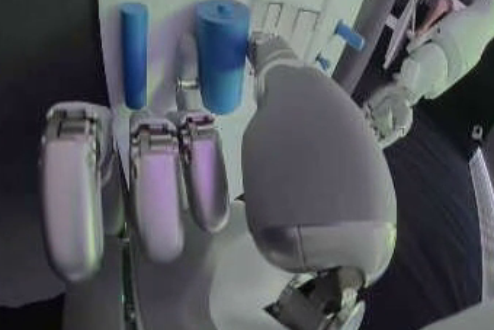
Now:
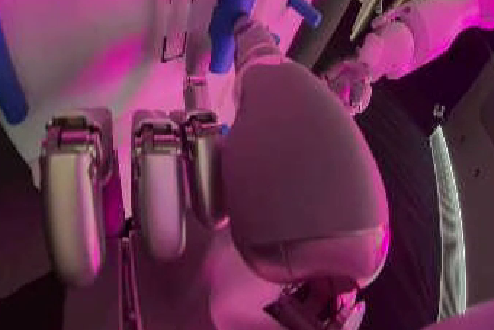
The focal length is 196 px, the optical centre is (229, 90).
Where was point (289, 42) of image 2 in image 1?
[335, 66]
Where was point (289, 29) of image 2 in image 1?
[336, 54]
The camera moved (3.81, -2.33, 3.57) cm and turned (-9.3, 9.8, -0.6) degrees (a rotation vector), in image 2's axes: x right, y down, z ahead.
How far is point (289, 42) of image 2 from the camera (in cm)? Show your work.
Match in image 1: (335, 66)
Lens distortion: too large to triangulate
Depth ≈ 33.7 cm
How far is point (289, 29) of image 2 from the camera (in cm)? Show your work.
Match in image 1: (336, 54)
Lens distortion: too large to triangulate
Depth ≈ 30.2 cm
